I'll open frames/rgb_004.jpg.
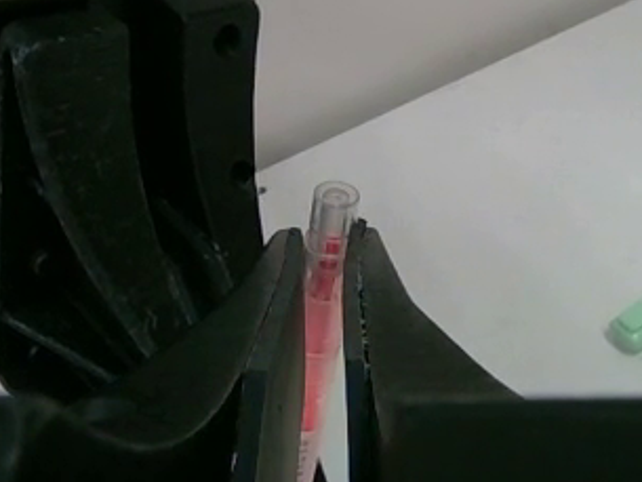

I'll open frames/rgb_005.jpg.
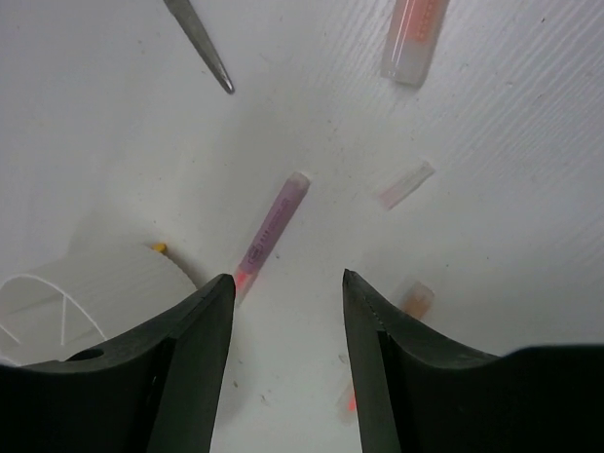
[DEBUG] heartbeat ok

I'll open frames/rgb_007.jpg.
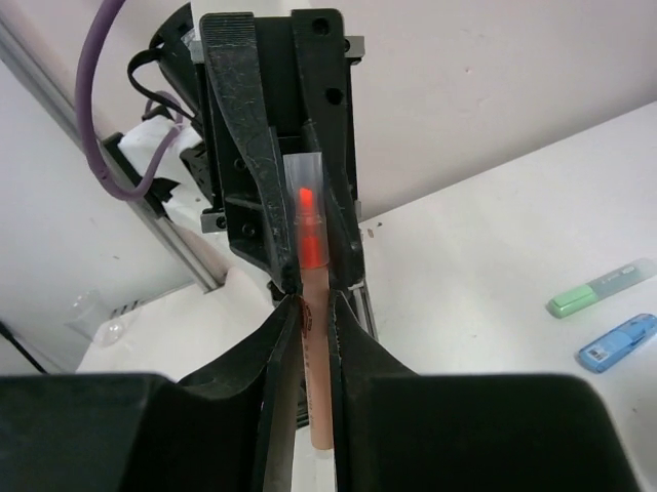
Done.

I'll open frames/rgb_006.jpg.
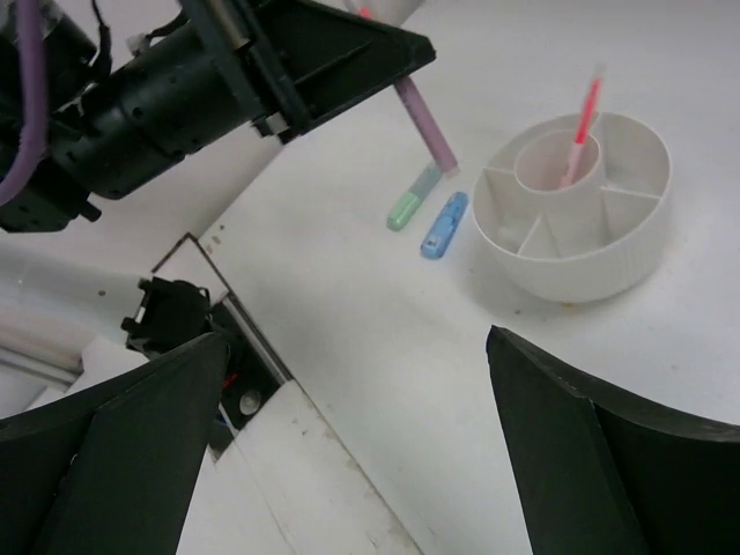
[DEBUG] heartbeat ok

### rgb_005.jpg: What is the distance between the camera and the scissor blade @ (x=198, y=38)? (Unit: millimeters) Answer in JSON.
{"answer_mm": 241}

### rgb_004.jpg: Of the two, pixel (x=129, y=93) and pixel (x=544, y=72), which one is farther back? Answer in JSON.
{"answer": "pixel (x=544, y=72)"}

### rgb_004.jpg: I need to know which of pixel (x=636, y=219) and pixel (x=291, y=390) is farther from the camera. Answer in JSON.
{"answer": "pixel (x=636, y=219)"}

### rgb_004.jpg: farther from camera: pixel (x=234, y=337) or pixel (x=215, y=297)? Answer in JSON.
{"answer": "pixel (x=215, y=297)"}

